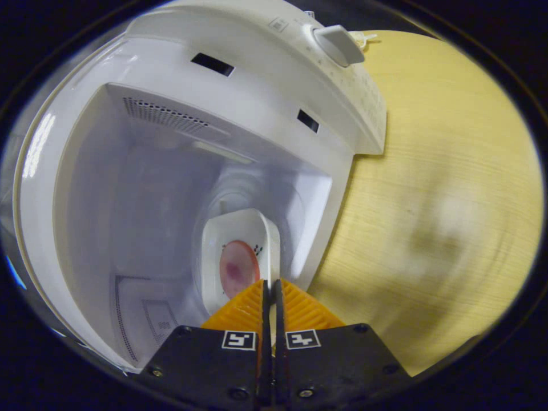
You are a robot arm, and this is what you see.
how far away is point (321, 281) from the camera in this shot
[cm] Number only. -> 18.7
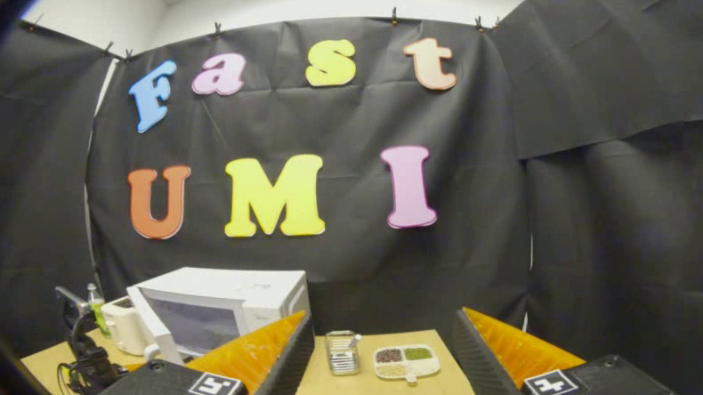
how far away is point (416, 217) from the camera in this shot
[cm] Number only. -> 91.6
